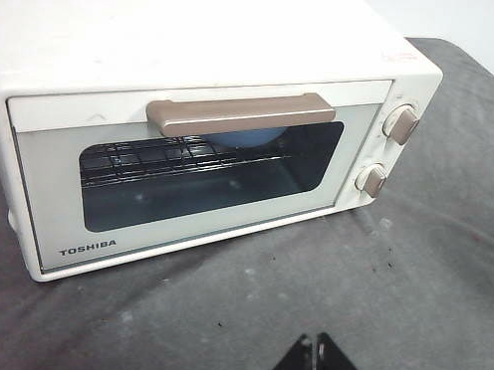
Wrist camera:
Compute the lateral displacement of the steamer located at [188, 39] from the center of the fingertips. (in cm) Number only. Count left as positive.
+9.0
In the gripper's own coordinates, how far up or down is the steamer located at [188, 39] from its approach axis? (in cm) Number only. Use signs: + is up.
+9.1
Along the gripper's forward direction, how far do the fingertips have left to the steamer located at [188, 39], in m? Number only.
0.245
